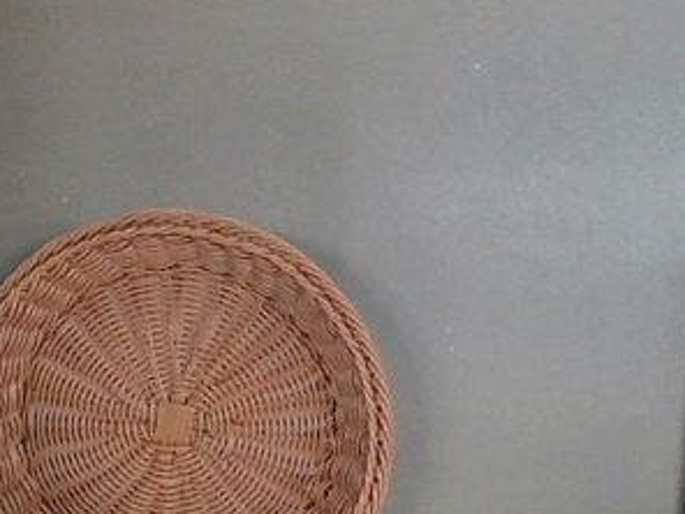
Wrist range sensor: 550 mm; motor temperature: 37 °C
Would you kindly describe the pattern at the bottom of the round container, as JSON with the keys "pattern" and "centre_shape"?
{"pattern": "woven strands with spokes radiating from the centre", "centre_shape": "small square"}
Find the depth of the basket at (172, 431).
Around 607 millimeters
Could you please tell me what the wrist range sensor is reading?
The wrist range sensor is reading 550 mm.
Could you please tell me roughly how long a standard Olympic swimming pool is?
A standard Olympic swimming pool is 50 metres long.
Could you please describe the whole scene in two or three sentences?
A round, reddish-brown woven basket sits in the lower left of the view, partly cut off by the edges of the photo. It appears empty and rests on a plain grey surface. The rest of the surface is mostly bare, with a few tiny pale specks.
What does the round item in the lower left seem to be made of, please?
Wicker or a wicker-like material
